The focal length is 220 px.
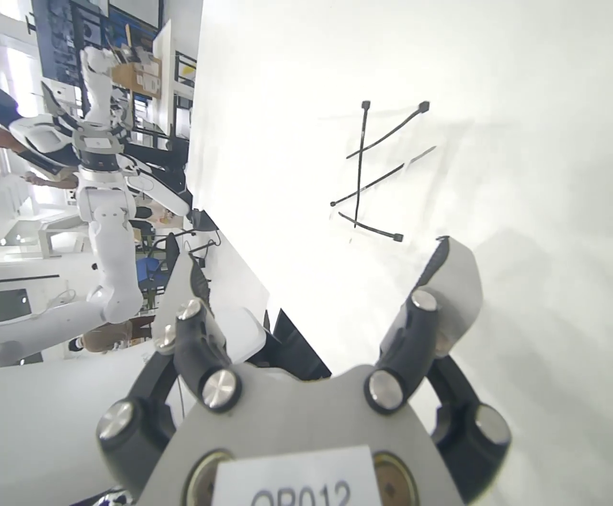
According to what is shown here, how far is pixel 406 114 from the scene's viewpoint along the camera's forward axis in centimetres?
16.8

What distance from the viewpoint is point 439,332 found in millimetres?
78

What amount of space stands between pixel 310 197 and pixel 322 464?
0.24 meters

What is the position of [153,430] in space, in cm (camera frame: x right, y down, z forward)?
(-4.9, 5.6, 6.2)

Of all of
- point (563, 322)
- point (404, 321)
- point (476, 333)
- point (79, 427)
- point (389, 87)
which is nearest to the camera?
point (404, 321)

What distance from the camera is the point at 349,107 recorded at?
213mm

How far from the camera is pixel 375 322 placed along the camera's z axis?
18.8 centimetres

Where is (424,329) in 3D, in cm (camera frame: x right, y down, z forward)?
(3.4, 3.1, 7.1)

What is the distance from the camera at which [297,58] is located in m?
0.27

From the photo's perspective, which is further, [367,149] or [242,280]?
[242,280]

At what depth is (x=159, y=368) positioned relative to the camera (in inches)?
2.93

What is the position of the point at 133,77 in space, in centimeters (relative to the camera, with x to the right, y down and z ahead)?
(-118.3, -100.4, 133.6)

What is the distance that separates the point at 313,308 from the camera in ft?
0.82

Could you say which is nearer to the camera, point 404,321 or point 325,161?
point 404,321

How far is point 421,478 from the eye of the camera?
0.04 meters

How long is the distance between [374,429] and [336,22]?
1.044ft

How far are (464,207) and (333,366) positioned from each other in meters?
0.20

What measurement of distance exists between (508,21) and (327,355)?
293 mm

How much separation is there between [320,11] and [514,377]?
371 mm

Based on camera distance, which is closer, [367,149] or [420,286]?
[420,286]

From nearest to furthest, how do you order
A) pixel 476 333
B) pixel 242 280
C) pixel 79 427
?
1. pixel 476 333
2. pixel 79 427
3. pixel 242 280

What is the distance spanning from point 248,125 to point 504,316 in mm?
424

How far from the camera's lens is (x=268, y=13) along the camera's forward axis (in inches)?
12.38
